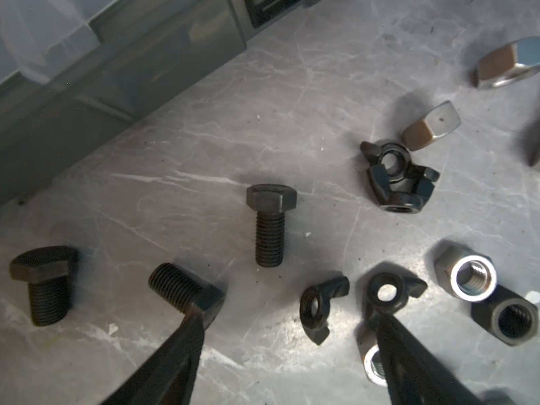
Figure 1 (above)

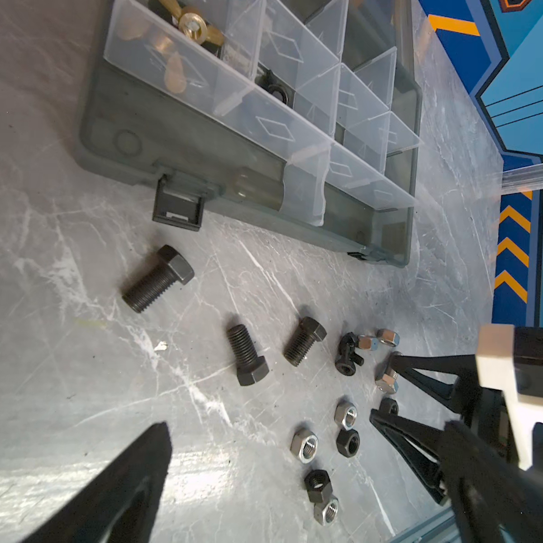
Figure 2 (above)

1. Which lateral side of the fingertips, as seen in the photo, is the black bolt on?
left
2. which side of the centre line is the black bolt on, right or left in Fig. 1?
left
